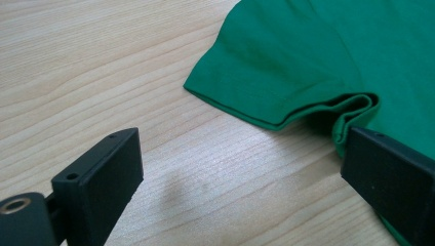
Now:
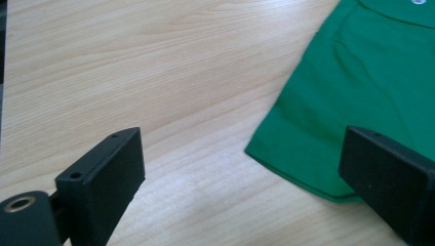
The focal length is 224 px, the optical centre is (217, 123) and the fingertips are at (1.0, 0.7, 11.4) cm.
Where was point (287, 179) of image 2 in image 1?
[228, 112]
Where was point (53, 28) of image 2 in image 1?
out of view
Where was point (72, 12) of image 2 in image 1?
out of view
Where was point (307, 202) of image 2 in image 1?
[249, 133]
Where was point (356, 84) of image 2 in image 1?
[302, 18]
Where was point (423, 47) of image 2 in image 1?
out of view
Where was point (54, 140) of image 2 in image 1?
out of view
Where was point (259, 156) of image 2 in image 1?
[198, 90]
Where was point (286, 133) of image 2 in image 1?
[228, 66]
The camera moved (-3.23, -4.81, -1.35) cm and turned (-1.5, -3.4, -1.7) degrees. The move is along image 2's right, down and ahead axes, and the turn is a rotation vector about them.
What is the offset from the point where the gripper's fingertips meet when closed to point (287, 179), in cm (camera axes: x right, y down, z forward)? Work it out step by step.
In image 1: (228, 112)
Lens distortion: small
Corrected for the turn = (228, 112) rotated by (1.5, 3.4, 1.7) degrees = (242, 107)
Parallax in y = 107 − 179 = -72 px
Pixels from centre = 107 − 123 = -16 px
Depth = (focal length × move down − pixels from centre × move ahead) / parallax = (224 × (-4.81) − (-16) × (-1.35)) / (-72) = (-1077.44 − 21.6) / (-72) = -1099.04 / (-72) = 15.3 cm
Right of the camera = (x − centre x) × depth / focal length = (287 − 217) × 15.3 / 224 = 4.8 cm
Down from the camera = (y − centre y) × depth / focal length = (179 − 123) × 15.3 / 224 = 3.8 cm
From the fingertips = (right, down, depth) − fingertips = (4.8, 3.8, 15.3) − (1.0, 0.7, 11.4) = (3.8, 3.1, 3.9) cm
Would closing now pinch that exact spot? no
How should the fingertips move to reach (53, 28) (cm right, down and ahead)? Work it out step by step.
In image 1: out of view, so can't triangulate
Depth by eye ≈ 23.4 cm
Right of the camera ≈ -17.4 cm
Down from the camera ≈ -10.1 cm
From the fingertips = (right, down, depth) − fingertips = (-17.4, -10.1, 23.4) − (1.0, 0.7, 11.4) = (-18.4, -10.8, 12.0) cm
Would closing now pinch that exact spot? no
